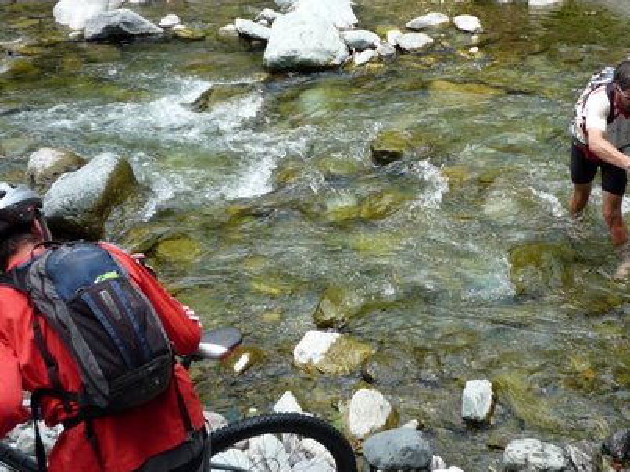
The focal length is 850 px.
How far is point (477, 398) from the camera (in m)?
5.551
